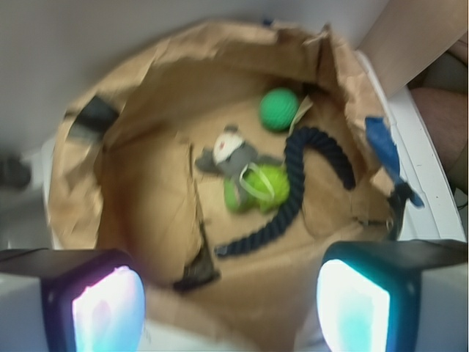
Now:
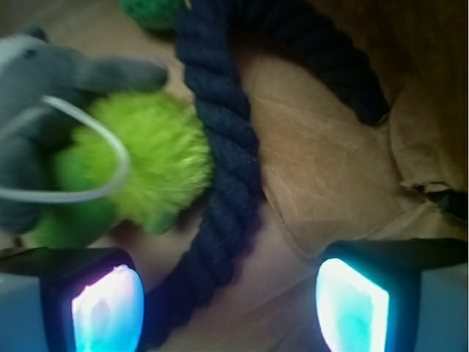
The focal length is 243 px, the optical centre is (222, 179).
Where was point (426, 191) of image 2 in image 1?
[358, 219]
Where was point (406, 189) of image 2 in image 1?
[352, 217]
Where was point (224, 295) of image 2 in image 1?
[277, 239]
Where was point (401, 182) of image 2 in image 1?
[351, 214]
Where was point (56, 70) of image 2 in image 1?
[252, 154]
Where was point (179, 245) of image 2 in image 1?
[264, 217]
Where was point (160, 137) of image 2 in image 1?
[278, 183]
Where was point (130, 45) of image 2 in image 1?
[258, 130]
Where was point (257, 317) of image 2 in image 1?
[287, 250]
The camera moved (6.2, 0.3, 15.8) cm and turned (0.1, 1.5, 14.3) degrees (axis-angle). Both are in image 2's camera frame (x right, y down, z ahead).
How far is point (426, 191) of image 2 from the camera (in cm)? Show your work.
In image 1: (358, 219)
Lens distortion: too large to triangulate
Estimated depth: about 8.8 cm
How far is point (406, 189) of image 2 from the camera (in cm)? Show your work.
In image 1: (352, 217)
Lens distortion: too large to triangulate
Estimated depth: about 9.2 cm
